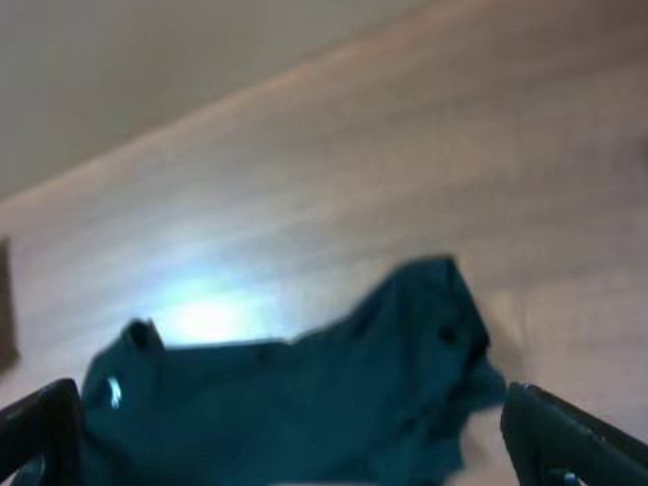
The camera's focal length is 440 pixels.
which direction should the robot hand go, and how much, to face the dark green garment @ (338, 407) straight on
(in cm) right by 3.0 cm / down by 21.9 cm
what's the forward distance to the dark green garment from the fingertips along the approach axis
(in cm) 21.7 cm
